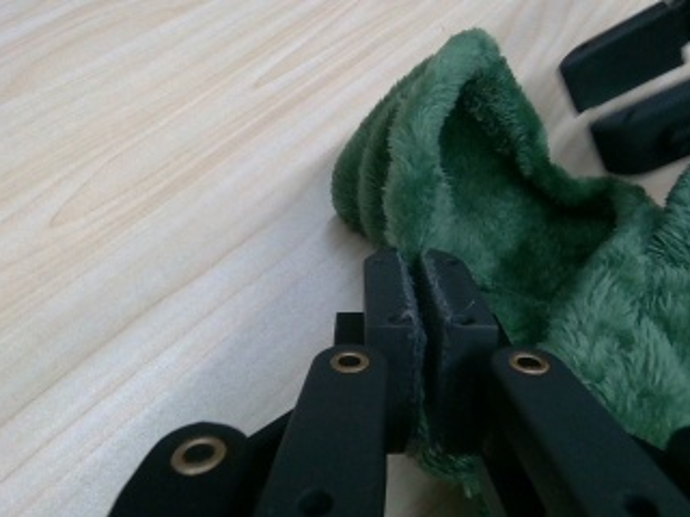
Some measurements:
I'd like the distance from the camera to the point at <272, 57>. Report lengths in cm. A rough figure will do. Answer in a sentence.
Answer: In this image, the depth of the point at <272, 57> is roughly 22 centimeters.
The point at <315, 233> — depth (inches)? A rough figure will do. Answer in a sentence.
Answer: The point at <315, 233> lies at roughly 7 inches from the camera.
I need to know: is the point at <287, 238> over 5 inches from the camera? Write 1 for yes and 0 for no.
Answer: 1
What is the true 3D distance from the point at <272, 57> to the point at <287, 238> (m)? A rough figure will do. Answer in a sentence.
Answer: The point at <272, 57> and the point at <287, 238> are 0.10 meters apart.
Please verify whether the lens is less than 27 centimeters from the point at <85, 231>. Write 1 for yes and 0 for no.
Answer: 1
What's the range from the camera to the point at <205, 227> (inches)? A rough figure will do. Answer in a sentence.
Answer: From where the picture was taken, the point at <205, 227> is about 7 inches away.
